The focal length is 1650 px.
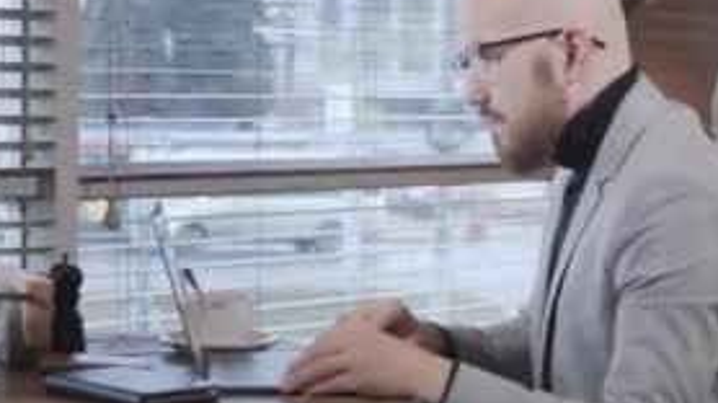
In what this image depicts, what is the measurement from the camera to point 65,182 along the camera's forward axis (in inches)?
120

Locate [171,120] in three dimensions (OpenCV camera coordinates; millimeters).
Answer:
(-371, -161, 3257)

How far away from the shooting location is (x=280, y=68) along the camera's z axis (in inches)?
137

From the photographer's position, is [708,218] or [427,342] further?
[427,342]

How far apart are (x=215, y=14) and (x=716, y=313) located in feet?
5.16

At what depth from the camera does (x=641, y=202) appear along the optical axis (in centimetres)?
210

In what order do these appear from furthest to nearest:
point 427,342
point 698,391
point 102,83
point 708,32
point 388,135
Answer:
1. point 708,32
2. point 388,135
3. point 102,83
4. point 427,342
5. point 698,391

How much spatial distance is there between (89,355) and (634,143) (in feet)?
2.87

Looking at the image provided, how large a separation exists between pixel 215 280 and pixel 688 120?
4.56 feet

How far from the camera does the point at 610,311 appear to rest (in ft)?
7.08

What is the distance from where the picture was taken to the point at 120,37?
3171 mm

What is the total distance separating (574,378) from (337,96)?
1493 mm

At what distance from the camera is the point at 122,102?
3180mm

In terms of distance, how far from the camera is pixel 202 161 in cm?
332

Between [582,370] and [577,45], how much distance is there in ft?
1.45

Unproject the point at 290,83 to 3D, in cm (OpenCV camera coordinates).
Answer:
(-15, -25, 350)

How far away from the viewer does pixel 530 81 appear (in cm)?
230

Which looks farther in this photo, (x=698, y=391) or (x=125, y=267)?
(x=125, y=267)

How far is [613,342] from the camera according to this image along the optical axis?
7.04ft

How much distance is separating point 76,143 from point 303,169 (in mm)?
618

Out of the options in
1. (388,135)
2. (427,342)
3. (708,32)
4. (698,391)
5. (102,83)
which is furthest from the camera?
(708,32)

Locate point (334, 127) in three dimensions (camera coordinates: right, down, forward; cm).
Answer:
(-5, -16, 362)

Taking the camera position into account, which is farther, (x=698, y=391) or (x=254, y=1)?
(x=254, y=1)
